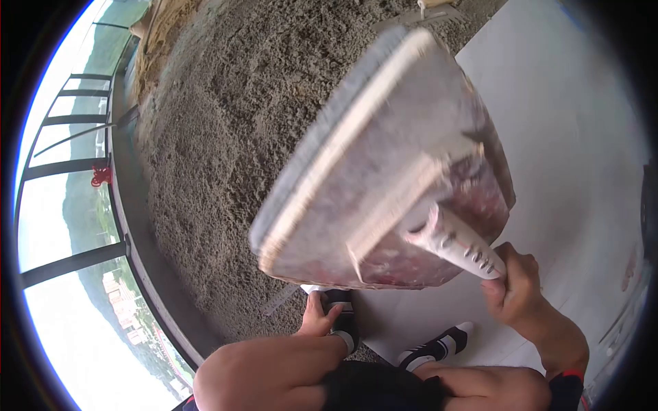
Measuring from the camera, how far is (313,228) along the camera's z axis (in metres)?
0.106

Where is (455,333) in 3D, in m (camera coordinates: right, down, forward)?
(0.306, 0.316, 0.413)

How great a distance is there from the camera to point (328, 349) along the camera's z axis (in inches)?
12.65

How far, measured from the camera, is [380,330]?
1.640ft

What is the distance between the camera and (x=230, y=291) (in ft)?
2.171

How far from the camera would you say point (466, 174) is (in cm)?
8.9

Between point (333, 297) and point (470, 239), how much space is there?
0.443 meters

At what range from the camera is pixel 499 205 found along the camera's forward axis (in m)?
0.124

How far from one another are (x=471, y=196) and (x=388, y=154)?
0.058m

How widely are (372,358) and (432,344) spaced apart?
0.199 meters

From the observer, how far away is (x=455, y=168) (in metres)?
0.085

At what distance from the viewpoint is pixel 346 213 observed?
10.6 cm

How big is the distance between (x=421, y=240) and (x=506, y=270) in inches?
5.66

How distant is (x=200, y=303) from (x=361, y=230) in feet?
3.201

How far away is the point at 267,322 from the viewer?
2.077 feet

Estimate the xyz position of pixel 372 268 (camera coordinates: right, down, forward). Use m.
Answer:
(0.021, 0.033, 0.118)

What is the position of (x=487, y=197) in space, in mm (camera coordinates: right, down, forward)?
(97, -9, 110)
